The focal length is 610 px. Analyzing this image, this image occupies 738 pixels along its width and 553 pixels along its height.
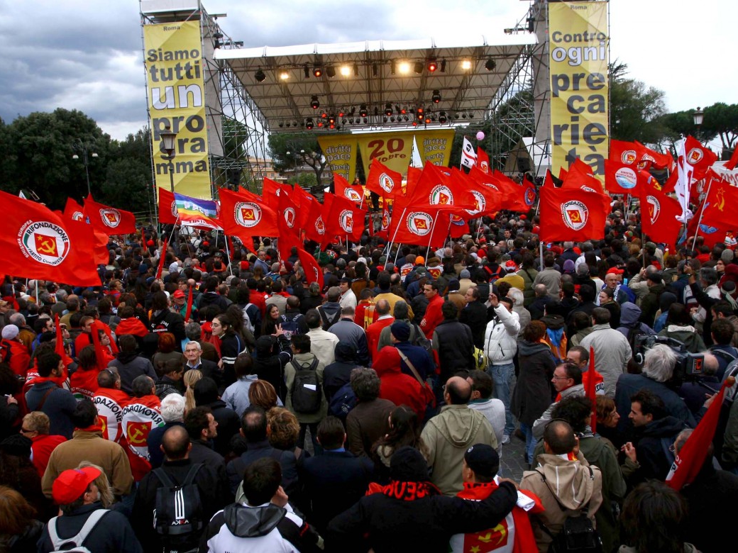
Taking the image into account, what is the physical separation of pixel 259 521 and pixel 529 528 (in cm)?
133

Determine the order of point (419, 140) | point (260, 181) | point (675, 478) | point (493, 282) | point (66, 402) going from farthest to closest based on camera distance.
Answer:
1. point (260, 181)
2. point (419, 140)
3. point (493, 282)
4. point (66, 402)
5. point (675, 478)

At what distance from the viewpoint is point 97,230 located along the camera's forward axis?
12419 millimetres

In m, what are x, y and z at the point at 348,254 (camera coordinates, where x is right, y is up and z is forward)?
(-0.38, 0.41, 11.35)

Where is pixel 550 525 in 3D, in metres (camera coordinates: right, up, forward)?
(0.95, -1.30, 3.19)

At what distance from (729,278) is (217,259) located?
8703 millimetres

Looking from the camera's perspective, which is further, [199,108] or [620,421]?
[199,108]

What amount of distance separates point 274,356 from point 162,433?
5.63 feet

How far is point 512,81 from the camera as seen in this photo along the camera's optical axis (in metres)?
26.1

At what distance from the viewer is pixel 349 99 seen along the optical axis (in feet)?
102

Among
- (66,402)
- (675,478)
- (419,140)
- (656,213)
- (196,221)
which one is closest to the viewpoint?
(675,478)

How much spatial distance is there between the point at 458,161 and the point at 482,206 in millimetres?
40317

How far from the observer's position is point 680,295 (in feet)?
24.2

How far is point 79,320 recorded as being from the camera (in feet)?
23.0

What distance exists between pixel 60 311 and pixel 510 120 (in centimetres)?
2393

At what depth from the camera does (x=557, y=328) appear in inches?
251

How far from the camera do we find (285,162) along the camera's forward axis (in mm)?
66169

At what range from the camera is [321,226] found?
12347 millimetres

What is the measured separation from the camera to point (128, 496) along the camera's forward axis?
13.2 ft

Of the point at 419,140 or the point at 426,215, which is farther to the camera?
the point at 419,140

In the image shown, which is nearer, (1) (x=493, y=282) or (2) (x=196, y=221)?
(1) (x=493, y=282)

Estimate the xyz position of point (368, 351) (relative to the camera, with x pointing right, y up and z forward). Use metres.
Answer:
(-0.01, -0.81, 6.60)

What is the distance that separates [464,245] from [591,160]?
12.3 meters
